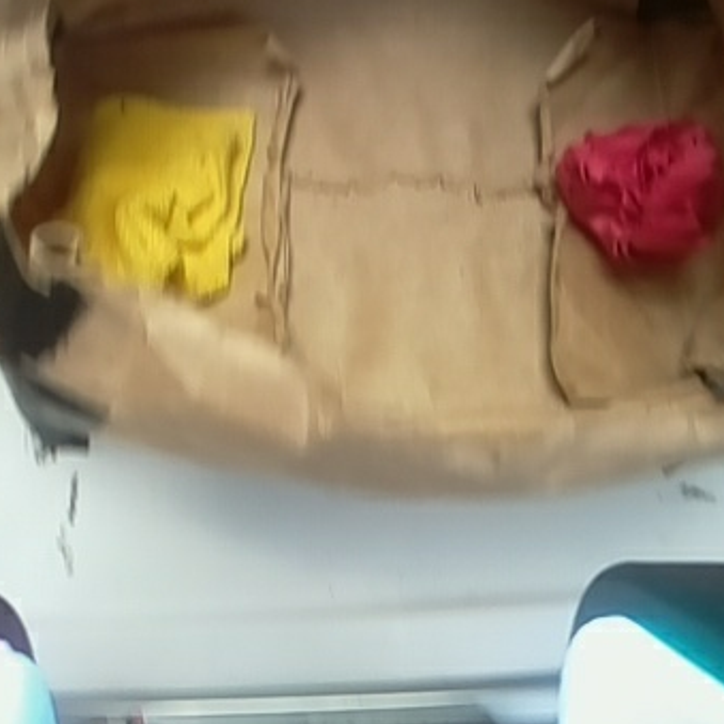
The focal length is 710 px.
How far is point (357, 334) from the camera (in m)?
0.273
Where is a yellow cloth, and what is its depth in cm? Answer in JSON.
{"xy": [156, 210], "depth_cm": 25.1}
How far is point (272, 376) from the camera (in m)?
0.145
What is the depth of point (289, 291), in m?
0.274
